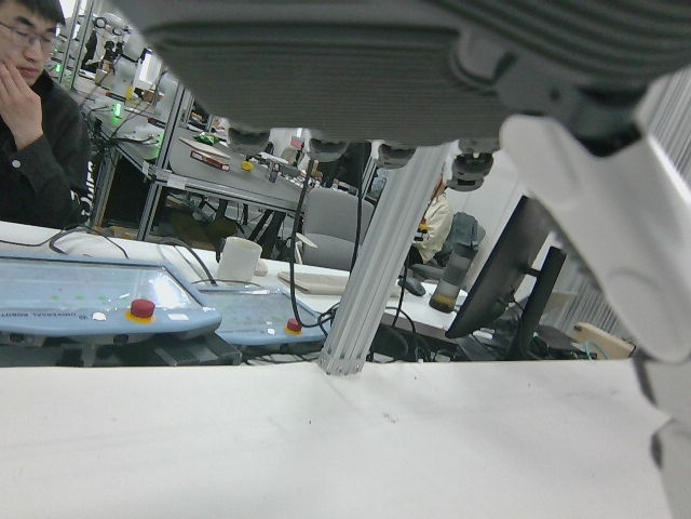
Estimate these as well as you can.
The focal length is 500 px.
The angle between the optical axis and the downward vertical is 76°.
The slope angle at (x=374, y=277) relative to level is 85°.
